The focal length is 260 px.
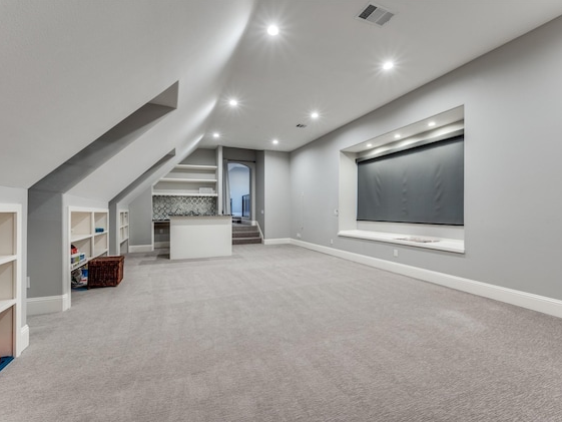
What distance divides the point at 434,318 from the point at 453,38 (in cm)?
308

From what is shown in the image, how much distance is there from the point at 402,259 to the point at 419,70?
114 inches

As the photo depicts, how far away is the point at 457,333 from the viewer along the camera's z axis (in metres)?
2.34

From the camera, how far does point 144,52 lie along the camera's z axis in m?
1.73

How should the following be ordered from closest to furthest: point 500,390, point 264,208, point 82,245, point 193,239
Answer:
point 500,390 < point 82,245 < point 193,239 < point 264,208

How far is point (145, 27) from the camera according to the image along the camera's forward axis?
1518 mm

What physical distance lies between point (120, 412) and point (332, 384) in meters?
1.21

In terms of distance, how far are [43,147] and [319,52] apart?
2.98 metres

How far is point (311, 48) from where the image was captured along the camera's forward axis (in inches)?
125

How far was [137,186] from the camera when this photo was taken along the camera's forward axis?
19.2ft

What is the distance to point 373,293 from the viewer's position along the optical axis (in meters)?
3.48

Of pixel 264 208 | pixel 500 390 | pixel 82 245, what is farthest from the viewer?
pixel 264 208

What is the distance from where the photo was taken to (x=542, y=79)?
2.83 meters

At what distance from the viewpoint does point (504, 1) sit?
96.8 inches

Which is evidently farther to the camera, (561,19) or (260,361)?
(561,19)

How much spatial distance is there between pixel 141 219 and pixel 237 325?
20.1 feet

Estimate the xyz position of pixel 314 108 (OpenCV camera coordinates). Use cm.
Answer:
(64, -198, 507)

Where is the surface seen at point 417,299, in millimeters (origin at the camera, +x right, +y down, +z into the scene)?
(1676, 1085, 3241)

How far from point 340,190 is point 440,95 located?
2.84m

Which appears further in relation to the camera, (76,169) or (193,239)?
(193,239)

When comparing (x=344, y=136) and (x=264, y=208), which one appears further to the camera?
(x=264, y=208)

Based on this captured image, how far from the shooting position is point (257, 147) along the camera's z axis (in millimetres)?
8234

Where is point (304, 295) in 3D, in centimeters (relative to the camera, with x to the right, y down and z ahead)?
(29, 108, 337)
